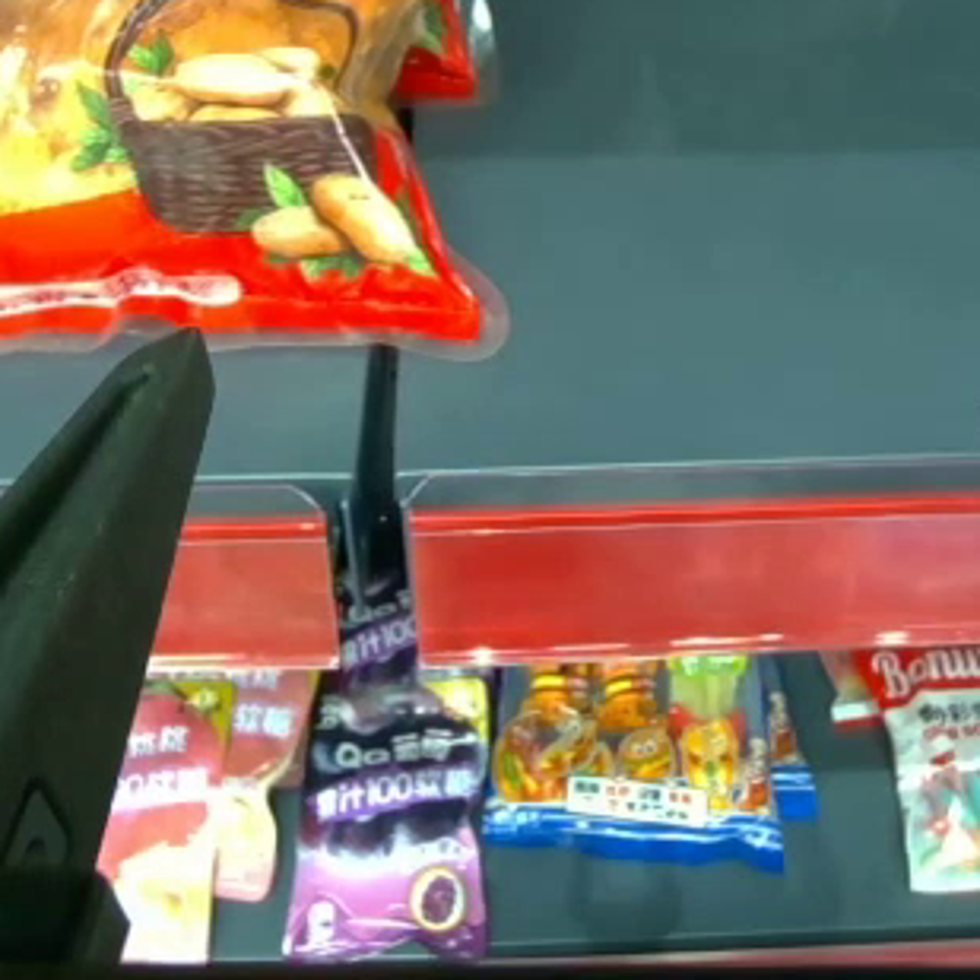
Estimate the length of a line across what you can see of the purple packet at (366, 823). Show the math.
Real size ≈ 10.0 cm
Endpoints: (302, 823), (470, 823)
Apparent size = 470 − 302 = 168 px
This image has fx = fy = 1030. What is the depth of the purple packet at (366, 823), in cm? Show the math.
Distance from the camera = focal length × real size ÷ apparent size = 1030 × 10.0 ÷ 168 = 61.3 cm
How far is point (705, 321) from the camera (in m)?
0.285
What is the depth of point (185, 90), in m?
0.253
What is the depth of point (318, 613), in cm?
24.8
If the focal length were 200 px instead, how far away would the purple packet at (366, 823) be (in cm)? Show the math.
Distance from the camera = focal length × real size ÷ apparent size = 200 × 10.0 ÷ 168 = 11.9 cm
